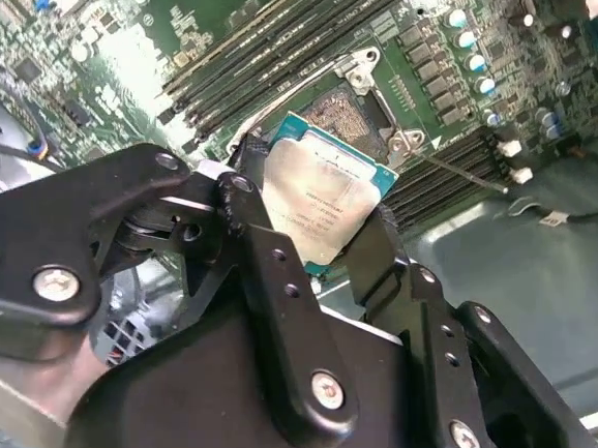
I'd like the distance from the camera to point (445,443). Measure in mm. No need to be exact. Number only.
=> 67
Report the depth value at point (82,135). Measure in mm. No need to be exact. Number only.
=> 241
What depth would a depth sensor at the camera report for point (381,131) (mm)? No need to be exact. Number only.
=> 243
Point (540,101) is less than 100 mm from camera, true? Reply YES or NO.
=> NO
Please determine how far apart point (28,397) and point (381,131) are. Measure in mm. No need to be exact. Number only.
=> 221
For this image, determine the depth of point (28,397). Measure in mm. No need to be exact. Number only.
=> 55
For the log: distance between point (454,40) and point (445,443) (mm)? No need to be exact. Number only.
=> 213
